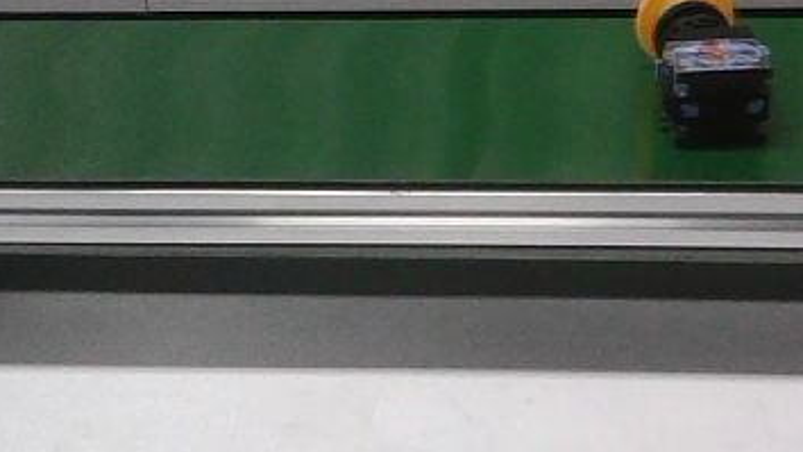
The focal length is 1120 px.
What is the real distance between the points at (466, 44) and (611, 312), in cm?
13.2
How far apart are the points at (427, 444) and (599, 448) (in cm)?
5.4
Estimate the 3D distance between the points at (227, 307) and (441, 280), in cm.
7.9
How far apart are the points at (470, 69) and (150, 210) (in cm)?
13.5
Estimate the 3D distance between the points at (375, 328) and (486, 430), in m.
0.07
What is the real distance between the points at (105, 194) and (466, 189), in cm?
12.0
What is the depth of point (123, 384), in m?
0.38
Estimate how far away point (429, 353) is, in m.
0.39
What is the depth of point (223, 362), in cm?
38.6
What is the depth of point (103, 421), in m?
0.36
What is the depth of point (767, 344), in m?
0.39
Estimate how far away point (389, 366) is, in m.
0.38
